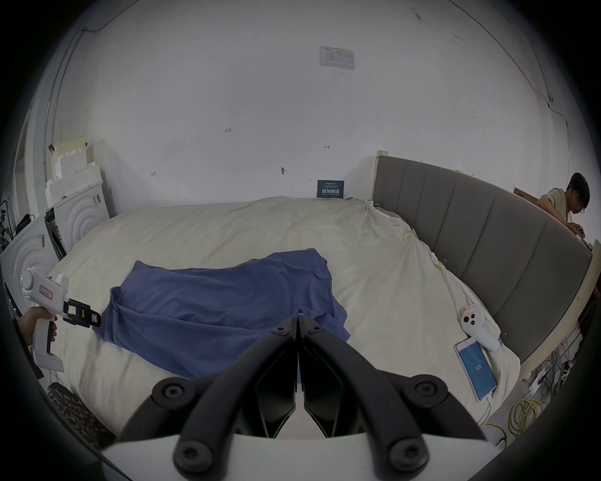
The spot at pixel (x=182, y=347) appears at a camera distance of 25 cm.
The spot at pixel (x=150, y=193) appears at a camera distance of 102 cm.
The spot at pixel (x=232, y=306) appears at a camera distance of 36 cm.
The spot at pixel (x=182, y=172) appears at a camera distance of 99 cm.
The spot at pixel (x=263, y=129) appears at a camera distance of 92 cm.
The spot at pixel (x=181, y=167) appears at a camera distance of 97 cm.
